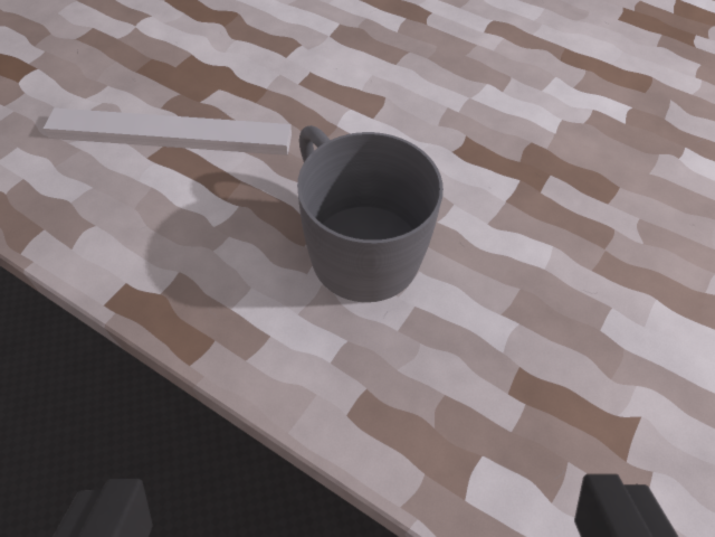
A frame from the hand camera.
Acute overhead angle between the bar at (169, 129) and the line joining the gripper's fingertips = 4°
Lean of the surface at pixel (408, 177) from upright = 3°
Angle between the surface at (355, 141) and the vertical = 1°
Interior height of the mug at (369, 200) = 6.9 cm
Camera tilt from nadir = 33°
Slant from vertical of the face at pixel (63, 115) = 90°
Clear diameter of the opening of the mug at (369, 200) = 8.5 cm
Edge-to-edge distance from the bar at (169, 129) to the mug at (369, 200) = 3.8 cm
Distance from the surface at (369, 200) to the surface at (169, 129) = 17.7 cm
